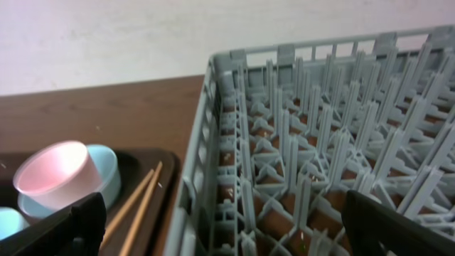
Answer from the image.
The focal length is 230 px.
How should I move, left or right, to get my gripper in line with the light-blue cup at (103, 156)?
Should be left.
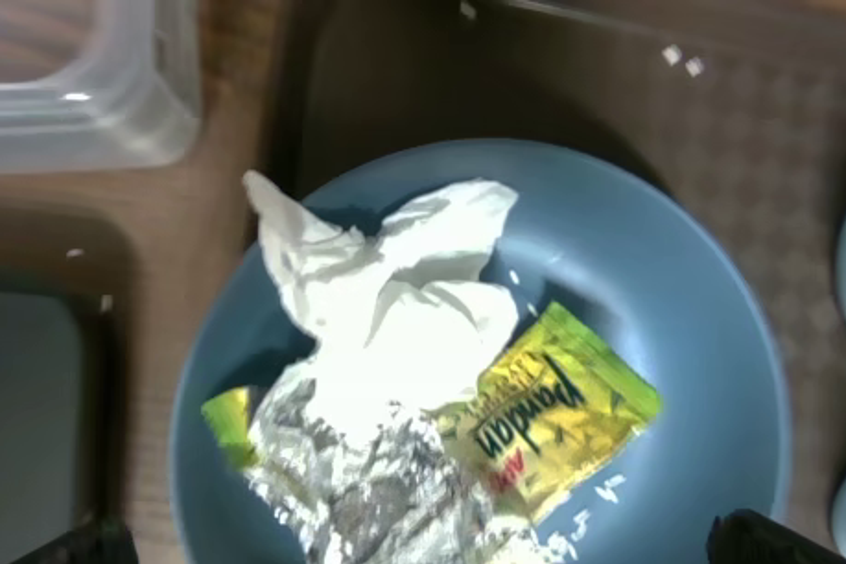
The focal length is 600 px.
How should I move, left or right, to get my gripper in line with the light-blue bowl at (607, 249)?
Should be right.
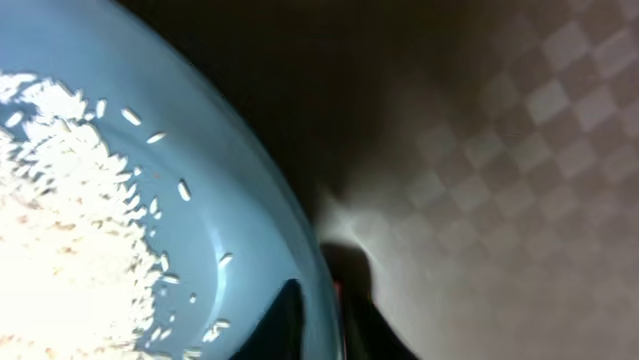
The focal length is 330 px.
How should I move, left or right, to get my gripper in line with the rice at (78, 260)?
Should be left.
